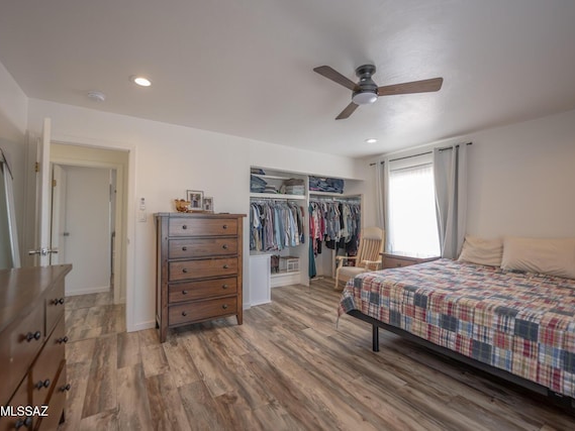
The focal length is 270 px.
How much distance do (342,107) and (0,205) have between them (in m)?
2.80

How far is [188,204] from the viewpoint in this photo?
2984 mm

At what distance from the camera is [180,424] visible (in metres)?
1.57

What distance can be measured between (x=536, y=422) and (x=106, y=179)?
17.7 ft

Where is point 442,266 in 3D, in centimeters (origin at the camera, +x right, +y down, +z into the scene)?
(174, 58, 306)

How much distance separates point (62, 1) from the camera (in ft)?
4.42

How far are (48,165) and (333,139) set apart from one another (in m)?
3.14

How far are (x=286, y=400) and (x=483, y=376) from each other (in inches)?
61.7

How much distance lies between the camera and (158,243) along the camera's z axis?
282 cm

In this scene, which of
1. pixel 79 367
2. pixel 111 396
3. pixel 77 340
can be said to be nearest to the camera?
pixel 111 396

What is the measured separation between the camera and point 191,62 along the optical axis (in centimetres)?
190

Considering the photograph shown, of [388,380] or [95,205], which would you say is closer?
[388,380]

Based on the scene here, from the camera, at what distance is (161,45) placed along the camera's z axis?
171 centimetres

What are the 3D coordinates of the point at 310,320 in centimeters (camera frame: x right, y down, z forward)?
(27, 125, 319)

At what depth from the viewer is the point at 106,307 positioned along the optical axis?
11.5ft

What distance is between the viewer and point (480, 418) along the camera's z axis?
1.67m

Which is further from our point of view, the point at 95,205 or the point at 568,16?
the point at 95,205

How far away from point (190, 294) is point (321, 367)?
146 centimetres

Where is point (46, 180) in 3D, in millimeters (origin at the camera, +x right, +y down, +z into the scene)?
(-1827, -268, 1990)

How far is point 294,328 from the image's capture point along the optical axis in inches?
117

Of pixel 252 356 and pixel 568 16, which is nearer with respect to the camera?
pixel 568 16

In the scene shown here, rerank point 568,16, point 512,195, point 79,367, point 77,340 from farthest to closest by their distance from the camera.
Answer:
point 512,195, point 77,340, point 79,367, point 568,16

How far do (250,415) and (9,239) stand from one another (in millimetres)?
1945
